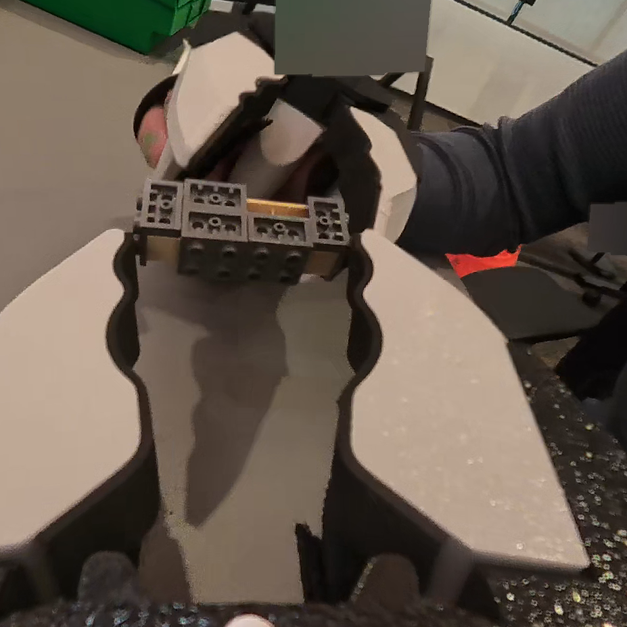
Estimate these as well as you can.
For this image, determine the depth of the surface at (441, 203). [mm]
383 millimetres
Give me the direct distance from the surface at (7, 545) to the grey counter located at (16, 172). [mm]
257 millimetres
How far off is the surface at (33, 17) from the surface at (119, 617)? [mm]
536 millimetres
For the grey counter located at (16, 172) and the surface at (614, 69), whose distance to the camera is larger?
The surface at (614, 69)
